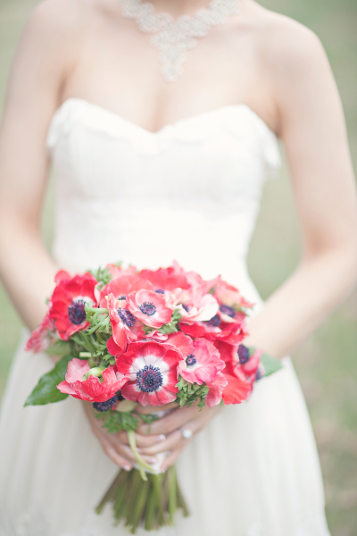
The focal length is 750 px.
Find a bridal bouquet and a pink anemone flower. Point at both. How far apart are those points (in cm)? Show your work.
Bridal bouquet: pixel (146, 362), depth ≈ 83.3 cm
Pink anemone flower: pixel (91, 382), depth ≈ 81.8 cm
Difference in the image plane ≈ 6.3 cm
Depth difference = 83.3 - 81.8 = 1.5 cm
Distance = √(difference in the image plane² + depth difference²) = √(6.3² + 1.5²) = 6.5 cm
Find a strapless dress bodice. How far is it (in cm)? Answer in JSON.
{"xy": [160, 189], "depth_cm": 108.9}
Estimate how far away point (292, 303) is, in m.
1.043
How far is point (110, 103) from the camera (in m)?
1.077
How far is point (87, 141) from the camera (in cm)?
107.2
